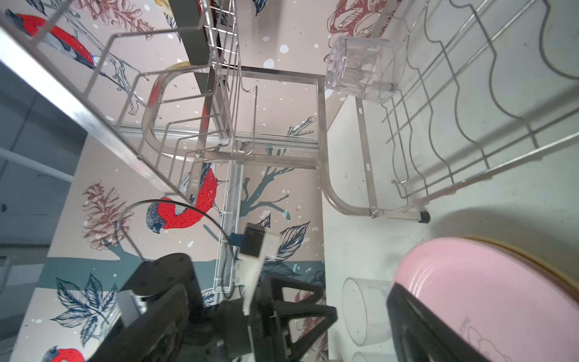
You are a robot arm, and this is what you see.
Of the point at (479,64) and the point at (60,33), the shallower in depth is the point at (479,64).
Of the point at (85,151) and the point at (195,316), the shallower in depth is the point at (195,316).
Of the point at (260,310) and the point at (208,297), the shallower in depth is the point at (260,310).
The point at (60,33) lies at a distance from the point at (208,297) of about 80.4 cm.
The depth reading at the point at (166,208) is 76.9 cm.
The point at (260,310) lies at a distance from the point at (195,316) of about 7.1 cm.
